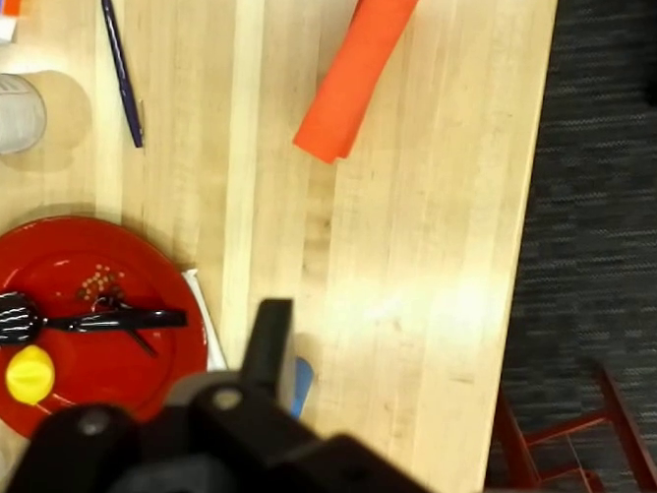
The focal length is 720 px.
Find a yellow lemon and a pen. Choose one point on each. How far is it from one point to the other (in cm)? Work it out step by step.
Yellow lemon: at (29, 374), depth ≈ 71.8 cm
Pen: at (123, 75), depth ≈ 67.9 cm
Difference across the image ≈ 30.7 cm
Depth difference = 71.8 - 67.9 = 3.9 cm
Straight-line distance = √(difference across the image² + depth difference²) = √(30.7² + 3.9²) = 30.9 cm
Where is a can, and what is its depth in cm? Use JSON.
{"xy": [14, 112], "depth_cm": 65.0}
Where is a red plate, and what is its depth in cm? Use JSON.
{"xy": [78, 240], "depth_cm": 71.1}
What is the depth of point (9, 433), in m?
0.792
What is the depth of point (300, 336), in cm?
73.7
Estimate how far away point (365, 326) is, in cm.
72.9
